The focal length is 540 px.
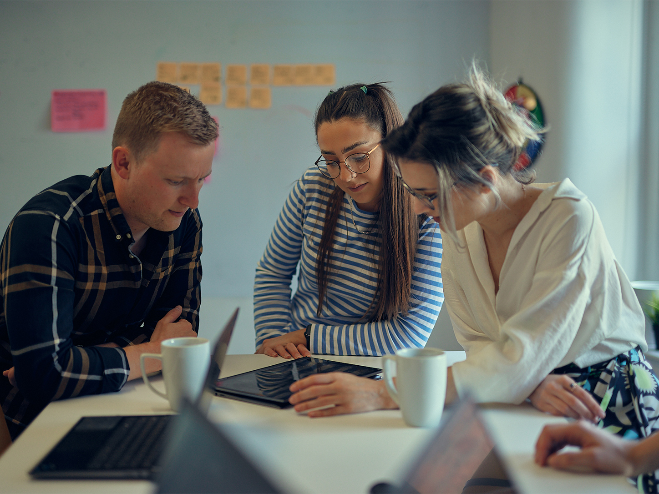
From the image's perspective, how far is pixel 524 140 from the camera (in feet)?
3.50

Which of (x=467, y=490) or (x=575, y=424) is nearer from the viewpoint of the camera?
(x=575, y=424)

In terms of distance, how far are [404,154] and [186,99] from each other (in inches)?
19.5

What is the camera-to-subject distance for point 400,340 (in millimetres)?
1381

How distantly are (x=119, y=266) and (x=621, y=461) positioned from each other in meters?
0.99

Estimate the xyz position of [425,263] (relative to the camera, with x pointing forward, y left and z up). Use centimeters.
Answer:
(143, -25, -4)

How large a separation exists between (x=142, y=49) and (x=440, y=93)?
2.01 meters

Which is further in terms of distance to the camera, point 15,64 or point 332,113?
point 15,64

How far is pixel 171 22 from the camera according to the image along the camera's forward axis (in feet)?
8.44

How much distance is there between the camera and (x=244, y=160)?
8.63 feet

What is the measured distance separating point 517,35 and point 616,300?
1824 mm

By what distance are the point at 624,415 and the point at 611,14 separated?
183 cm

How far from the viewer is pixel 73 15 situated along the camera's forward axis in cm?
256

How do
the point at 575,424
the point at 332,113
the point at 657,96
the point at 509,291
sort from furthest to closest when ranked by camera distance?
1. the point at 657,96
2. the point at 332,113
3. the point at 509,291
4. the point at 575,424

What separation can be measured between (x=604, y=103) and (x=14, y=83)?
2.64 m

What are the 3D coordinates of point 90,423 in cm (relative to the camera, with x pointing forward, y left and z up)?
(84, 37, -27)

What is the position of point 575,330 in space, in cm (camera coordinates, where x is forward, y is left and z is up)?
(94, -43, -15)

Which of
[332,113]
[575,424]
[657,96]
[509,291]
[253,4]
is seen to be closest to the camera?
[575,424]

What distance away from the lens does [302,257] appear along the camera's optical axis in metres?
1.64

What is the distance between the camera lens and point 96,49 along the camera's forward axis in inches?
102

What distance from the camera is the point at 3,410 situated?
3.53ft

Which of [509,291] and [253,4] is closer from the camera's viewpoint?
[509,291]

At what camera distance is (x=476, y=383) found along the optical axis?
92 centimetres
